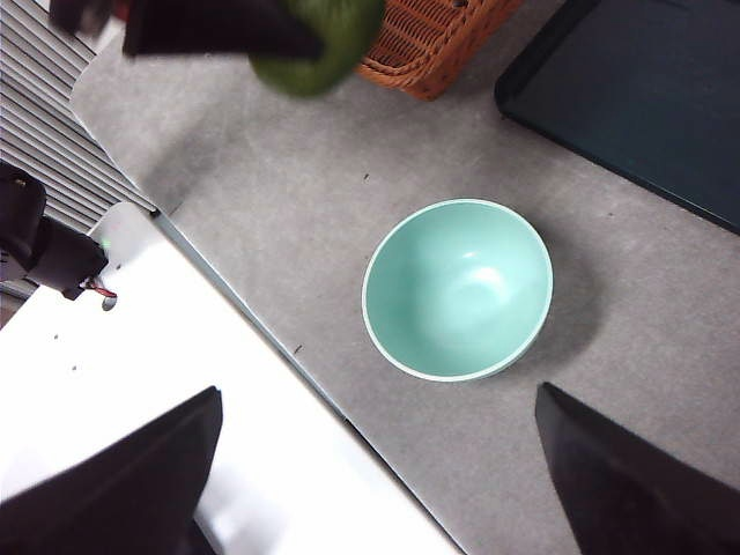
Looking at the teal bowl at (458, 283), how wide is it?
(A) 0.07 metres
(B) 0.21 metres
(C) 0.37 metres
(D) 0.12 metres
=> D
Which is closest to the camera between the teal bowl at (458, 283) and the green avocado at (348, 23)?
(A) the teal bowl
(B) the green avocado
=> B
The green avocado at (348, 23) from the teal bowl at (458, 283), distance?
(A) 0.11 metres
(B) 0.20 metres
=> B
